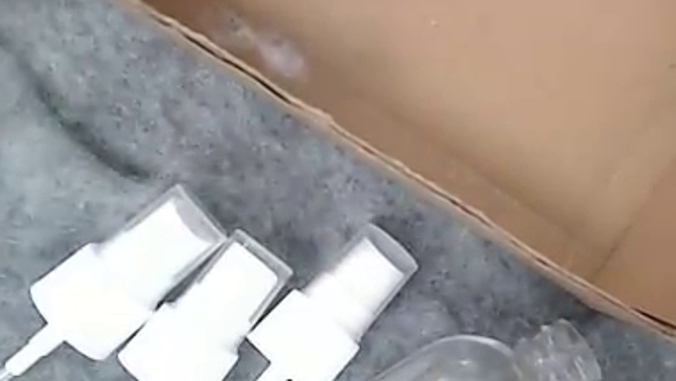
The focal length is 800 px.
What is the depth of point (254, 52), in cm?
19.8
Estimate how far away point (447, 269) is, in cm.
21.4
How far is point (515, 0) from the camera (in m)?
0.207
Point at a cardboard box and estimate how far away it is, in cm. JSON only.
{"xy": [474, 16], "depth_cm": 20.6}
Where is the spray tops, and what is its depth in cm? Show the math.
Location: (190, 328)
Edges: (159, 310), (228, 372)
Apparent size = sqrt((228 - 159)^2 + (372 - 310)^2) = 93 px
True size: about 2.2 cm
Distance = focal length * true size / apparent size = 800 * 2.2 / 93 = 18.9 cm
